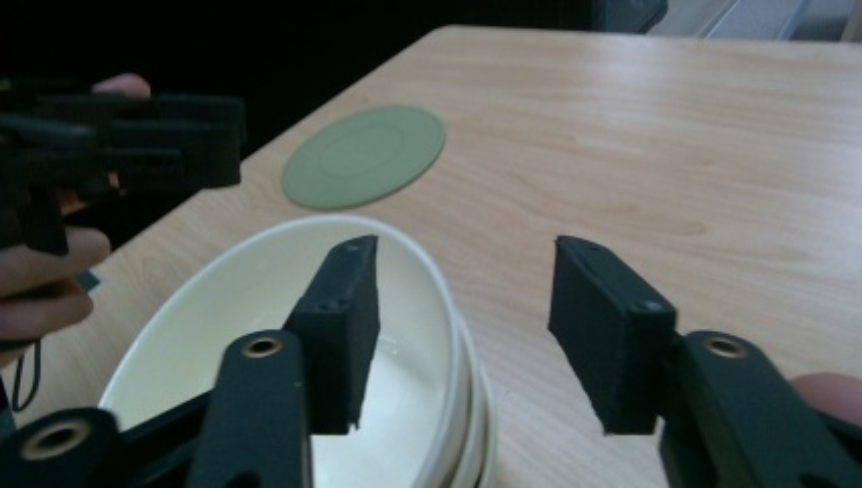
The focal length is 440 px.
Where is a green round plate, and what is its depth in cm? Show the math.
Position in the image: (373, 151)
Edge pixels: (283, 189), (442, 126)
Span in pixels = sqrt((442 - 283)^2 + (189 - 126)^2) = 171 px
True span ≈ 15.7 cm
Distance from the camera = focal length * true span / span in pixels = 440 * 15.7 / 171 = 40.4 cm
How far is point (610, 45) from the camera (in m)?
0.45
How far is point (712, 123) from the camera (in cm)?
32.6
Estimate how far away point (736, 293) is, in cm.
22.7
